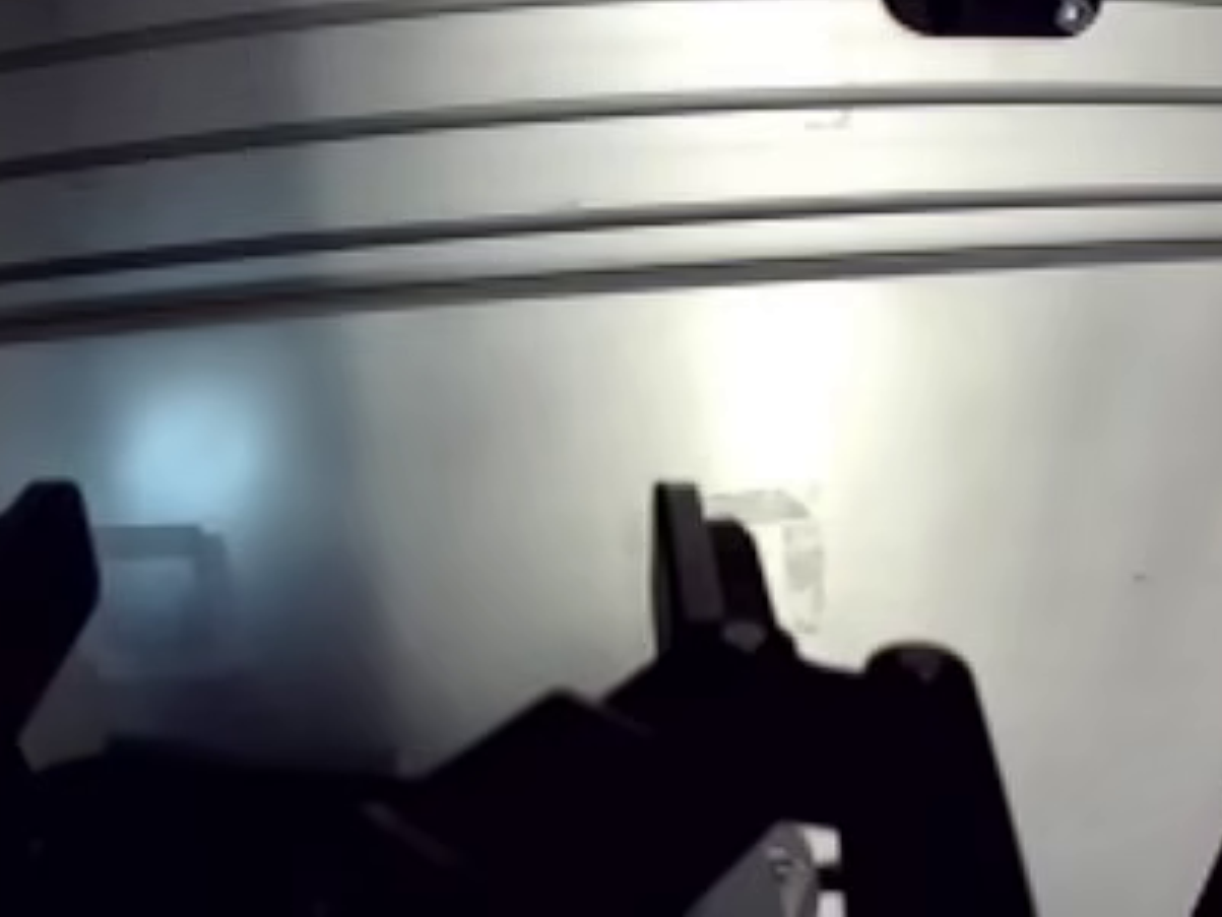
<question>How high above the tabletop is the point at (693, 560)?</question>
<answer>Its height is 14.6 inches.</answer>
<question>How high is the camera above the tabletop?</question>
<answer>It's 19.3 inches up.</answer>
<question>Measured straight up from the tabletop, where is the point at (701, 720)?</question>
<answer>Its height is 15.9 inches.</answer>
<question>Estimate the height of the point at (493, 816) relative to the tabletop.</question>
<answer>Its height is 16.5 inches.</answer>
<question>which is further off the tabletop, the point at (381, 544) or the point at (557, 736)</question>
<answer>It's the point at (557, 736).</answer>
